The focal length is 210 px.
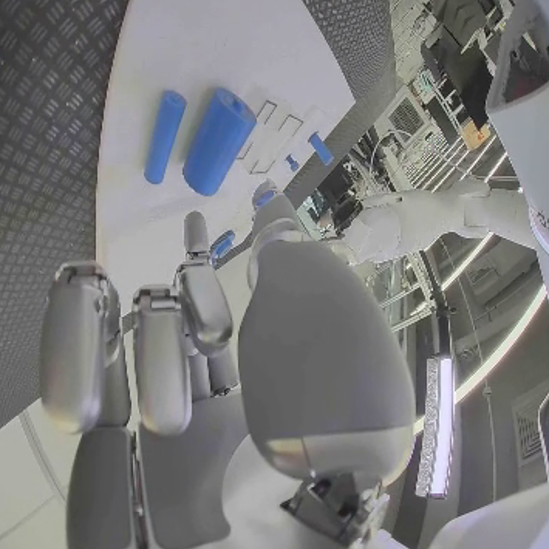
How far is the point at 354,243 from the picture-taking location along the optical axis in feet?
1.332

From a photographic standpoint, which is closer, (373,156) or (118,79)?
(118,79)

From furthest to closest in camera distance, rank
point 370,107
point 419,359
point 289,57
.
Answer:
point 419,359
point 370,107
point 289,57

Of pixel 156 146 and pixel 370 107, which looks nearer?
pixel 156 146

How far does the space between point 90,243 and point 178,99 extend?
123mm

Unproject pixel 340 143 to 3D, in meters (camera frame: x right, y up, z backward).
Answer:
(0.179, 0.269, -0.491)

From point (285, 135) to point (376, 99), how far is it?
38.2cm

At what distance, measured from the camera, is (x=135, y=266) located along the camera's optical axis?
0.207 m

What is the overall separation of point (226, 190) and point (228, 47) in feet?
0.512

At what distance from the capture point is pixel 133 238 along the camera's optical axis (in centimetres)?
17.0

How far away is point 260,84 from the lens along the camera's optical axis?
14.1 cm

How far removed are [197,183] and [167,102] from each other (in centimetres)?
6.0

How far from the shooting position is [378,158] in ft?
2.387

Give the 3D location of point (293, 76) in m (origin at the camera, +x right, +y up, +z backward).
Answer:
(0.022, 0.145, -0.160)

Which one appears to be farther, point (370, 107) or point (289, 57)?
point (370, 107)

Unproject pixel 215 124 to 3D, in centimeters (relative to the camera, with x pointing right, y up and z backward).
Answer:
(-3.5, 7.7, -11.5)

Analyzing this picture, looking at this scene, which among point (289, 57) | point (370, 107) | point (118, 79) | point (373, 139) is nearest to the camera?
point (118, 79)

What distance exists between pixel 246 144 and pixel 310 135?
0.536ft

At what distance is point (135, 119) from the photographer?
0.087m

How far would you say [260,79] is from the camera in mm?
136

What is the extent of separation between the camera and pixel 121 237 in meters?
0.153

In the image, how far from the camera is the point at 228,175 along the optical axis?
21.8 centimetres

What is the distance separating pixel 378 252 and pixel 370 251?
0.71 inches
